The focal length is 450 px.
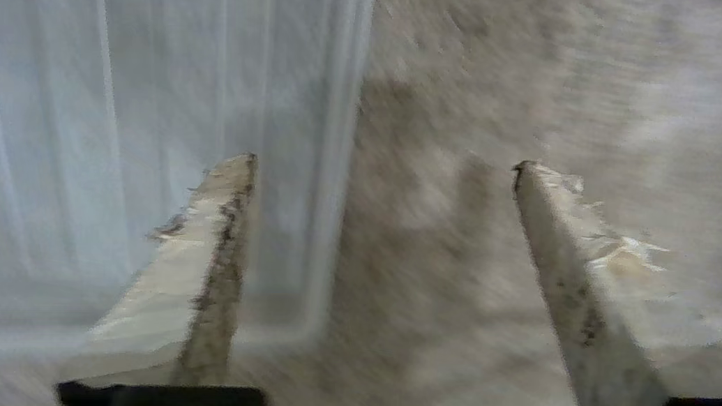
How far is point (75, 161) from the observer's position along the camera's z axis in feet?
0.47

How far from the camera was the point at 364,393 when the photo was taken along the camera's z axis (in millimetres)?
215

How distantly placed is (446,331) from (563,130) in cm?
10.1

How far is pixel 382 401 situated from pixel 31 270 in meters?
0.16

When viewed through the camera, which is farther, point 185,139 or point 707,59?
point 707,59

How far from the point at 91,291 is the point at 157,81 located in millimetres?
84

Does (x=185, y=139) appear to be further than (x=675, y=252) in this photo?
No

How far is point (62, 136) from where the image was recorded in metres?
0.14

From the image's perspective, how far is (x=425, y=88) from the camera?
15.7 cm

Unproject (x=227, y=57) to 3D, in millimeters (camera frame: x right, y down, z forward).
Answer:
(-42, -46, 141)

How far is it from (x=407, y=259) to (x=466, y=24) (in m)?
0.09

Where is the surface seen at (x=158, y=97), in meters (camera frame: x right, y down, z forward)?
(-0.065, -0.034, 0.141)

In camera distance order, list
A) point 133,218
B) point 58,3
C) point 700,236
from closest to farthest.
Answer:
point 58,3 → point 133,218 → point 700,236

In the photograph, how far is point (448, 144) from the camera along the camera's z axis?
0.17m

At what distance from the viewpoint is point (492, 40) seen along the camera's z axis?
6.10 inches

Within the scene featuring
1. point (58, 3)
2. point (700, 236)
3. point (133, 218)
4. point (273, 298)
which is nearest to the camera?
point (58, 3)

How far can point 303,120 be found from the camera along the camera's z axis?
154 millimetres

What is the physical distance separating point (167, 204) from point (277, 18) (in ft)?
0.24

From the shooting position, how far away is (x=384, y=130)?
16.1 cm

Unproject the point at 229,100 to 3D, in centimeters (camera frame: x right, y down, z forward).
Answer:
(-4.3, -3.3, 14.6)

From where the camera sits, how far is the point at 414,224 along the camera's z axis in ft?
0.59

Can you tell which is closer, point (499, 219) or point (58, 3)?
point (58, 3)
